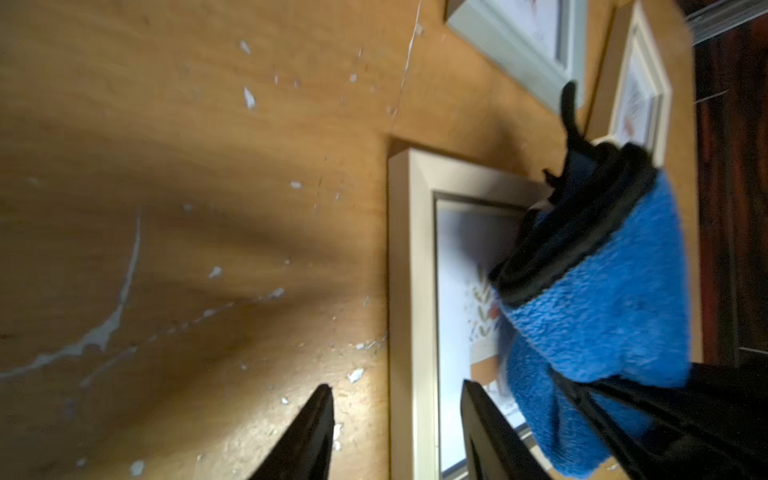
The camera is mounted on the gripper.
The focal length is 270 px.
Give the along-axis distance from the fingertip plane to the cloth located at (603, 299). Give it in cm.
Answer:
2.4
